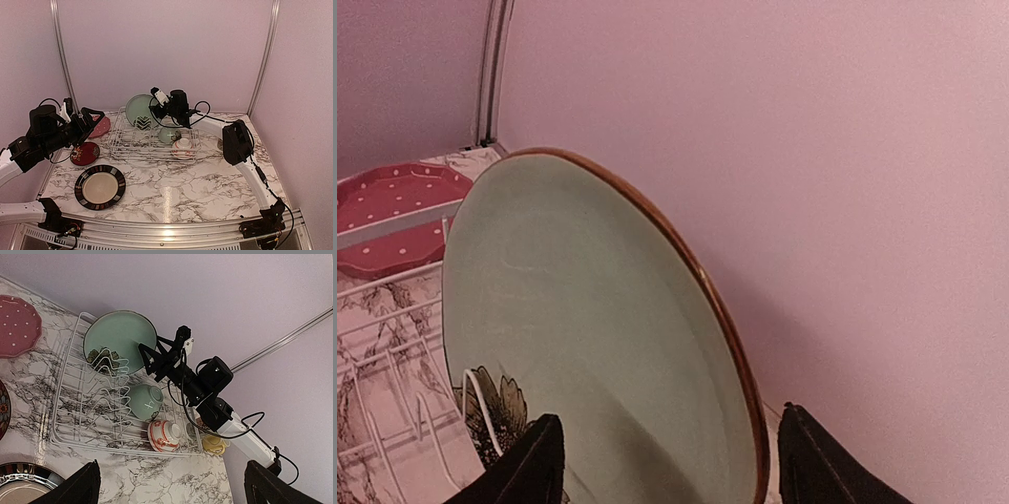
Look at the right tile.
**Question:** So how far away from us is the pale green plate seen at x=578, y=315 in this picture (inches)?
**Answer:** The camera is 4.7 inches from the pale green plate seen at x=578, y=315.

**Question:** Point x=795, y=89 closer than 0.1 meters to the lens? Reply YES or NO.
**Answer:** NO

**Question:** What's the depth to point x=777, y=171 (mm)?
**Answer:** That's 238 millimeters.

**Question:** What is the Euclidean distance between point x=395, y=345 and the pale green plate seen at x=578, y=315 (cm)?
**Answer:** I get 21.4 centimeters.

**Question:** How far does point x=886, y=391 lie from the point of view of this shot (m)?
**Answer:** The camera is 0.215 meters from point x=886, y=391.

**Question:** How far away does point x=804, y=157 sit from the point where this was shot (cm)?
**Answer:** The depth is 22.2 centimeters.

